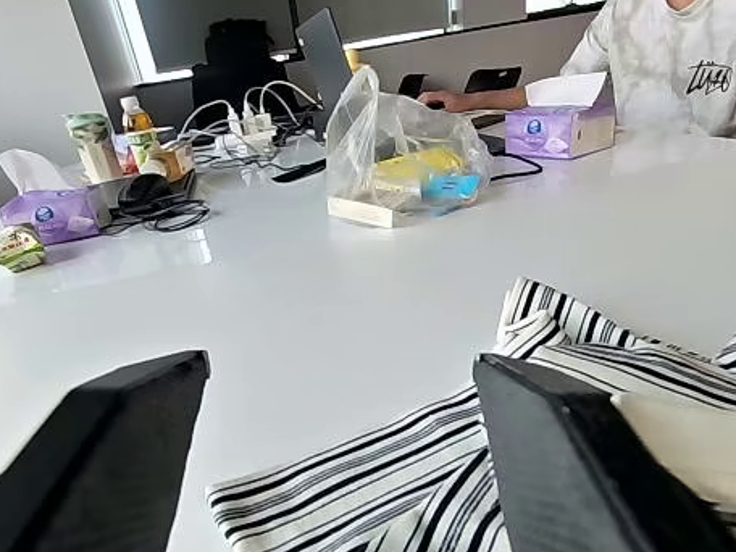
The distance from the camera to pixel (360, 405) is 25.9cm.
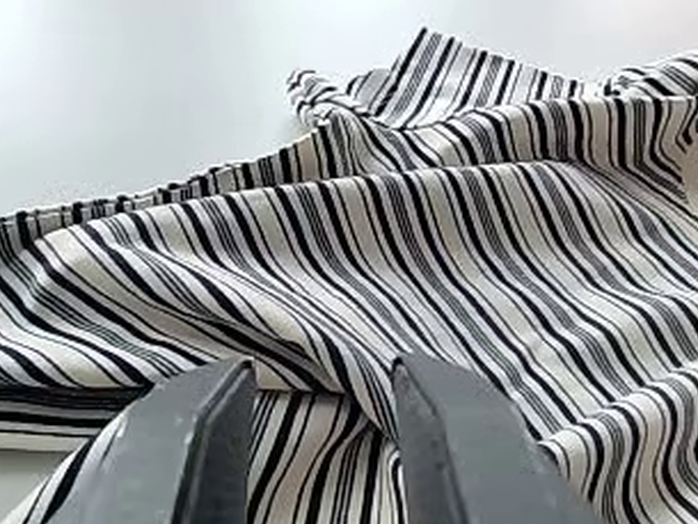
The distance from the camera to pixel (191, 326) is 23.3cm.
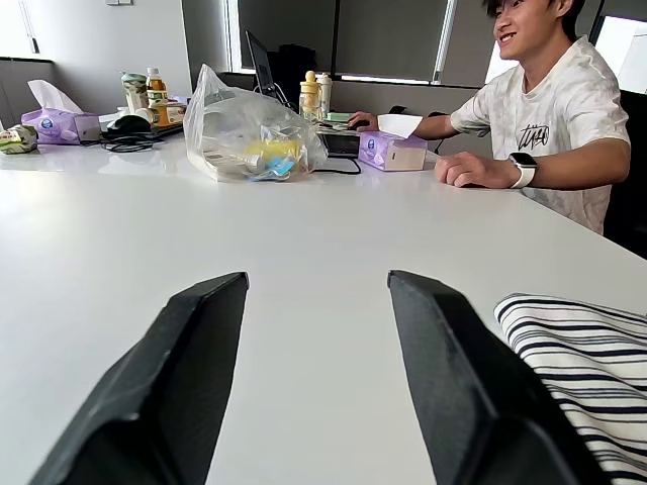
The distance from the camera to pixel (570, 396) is 17.2cm.
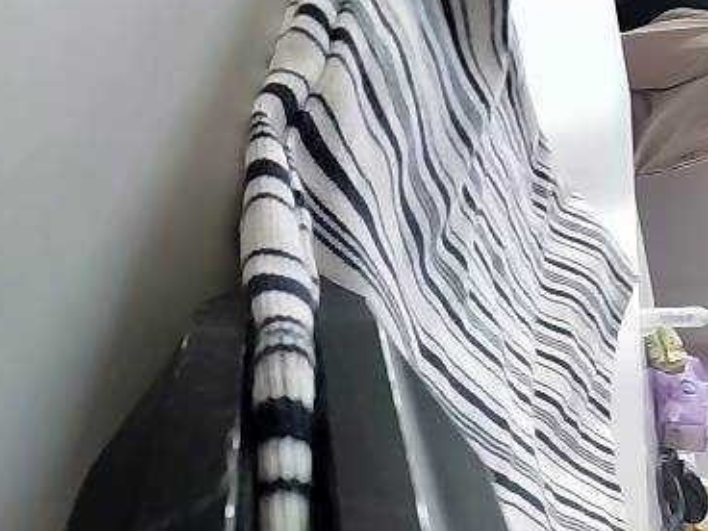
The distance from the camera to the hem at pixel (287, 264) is 8.0cm.
